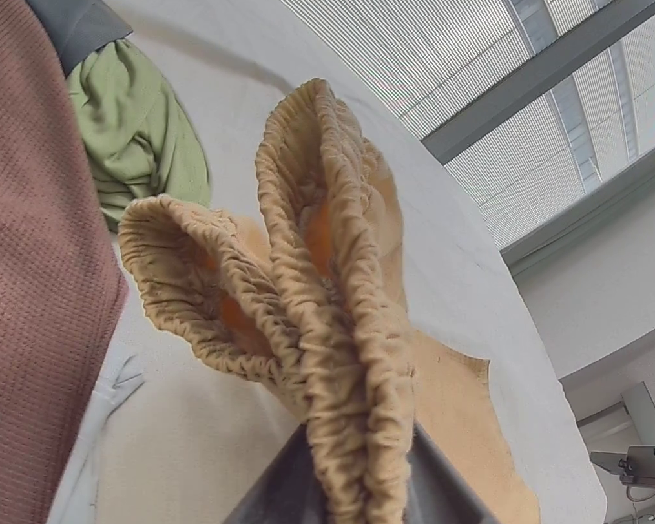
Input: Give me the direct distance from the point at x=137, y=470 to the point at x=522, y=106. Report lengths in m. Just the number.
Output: 1.613
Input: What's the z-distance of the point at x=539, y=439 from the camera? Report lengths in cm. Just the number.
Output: 50.4
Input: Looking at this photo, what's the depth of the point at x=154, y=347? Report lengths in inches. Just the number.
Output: 6.4
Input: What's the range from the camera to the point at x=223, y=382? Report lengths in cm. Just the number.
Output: 18.1
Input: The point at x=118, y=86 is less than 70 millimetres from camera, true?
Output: no
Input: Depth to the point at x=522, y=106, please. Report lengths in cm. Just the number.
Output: 120.7
